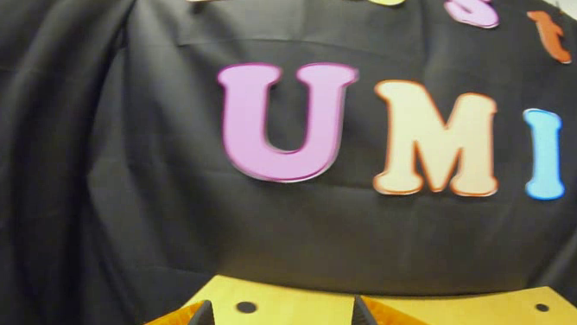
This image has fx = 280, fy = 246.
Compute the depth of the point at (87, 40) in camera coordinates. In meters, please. 0.575
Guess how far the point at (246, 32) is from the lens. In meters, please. 0.649
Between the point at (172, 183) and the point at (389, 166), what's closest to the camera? point at (389, 166)
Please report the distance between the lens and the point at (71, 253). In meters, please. 0.563
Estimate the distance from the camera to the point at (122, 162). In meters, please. 0.690
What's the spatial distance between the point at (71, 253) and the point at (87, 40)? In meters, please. 0.704
